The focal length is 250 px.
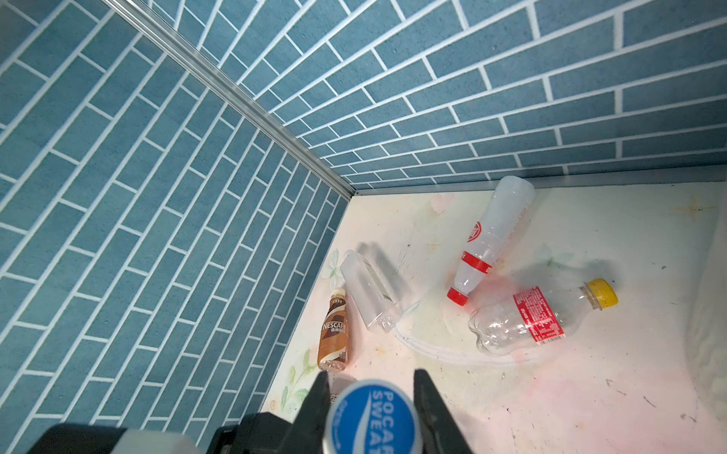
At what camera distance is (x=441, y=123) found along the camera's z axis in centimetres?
43.2

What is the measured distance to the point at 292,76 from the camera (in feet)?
1.522

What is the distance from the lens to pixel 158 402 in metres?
0.541

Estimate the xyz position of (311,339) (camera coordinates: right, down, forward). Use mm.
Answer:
(-136, 241, 629)

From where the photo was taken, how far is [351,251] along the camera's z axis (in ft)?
1.998

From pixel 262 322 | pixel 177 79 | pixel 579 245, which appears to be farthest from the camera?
pixel 262 322

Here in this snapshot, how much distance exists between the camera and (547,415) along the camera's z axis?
30.7 centimetres

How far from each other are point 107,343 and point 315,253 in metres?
0.471

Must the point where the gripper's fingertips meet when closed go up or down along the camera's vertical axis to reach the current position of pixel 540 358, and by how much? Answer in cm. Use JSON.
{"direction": "down", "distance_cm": 9.9}

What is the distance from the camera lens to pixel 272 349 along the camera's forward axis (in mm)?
712

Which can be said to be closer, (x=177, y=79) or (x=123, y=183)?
(x=123, y=183)

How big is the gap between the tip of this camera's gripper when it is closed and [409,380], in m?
0.388

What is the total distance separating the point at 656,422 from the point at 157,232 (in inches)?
30.94

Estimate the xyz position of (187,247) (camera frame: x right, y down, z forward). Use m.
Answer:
(-0.392, 0.024, 0.557)

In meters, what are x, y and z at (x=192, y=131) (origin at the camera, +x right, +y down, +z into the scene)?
(-0.372, -0.206, 0.543)

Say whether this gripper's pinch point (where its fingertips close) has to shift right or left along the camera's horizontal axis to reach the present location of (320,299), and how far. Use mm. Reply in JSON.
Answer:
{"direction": "left", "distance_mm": 122}

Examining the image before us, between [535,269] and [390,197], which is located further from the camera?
[390,197]

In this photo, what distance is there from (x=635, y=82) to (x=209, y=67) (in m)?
0.688

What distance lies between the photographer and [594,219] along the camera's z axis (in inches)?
14.27

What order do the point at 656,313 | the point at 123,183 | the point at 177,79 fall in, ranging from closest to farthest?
the point at 656,313
the point at 123,183
the point at 177,79

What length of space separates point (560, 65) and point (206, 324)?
76.4 cm

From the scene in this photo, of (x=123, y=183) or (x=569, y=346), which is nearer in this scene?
(x=569, y=346)

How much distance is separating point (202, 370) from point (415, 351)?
50.2 cm

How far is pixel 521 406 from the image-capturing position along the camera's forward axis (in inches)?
12.84

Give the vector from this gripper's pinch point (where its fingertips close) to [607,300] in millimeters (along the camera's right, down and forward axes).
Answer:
(269, 17, 190)

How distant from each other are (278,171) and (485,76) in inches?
20.63

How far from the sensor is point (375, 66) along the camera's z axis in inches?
14.84
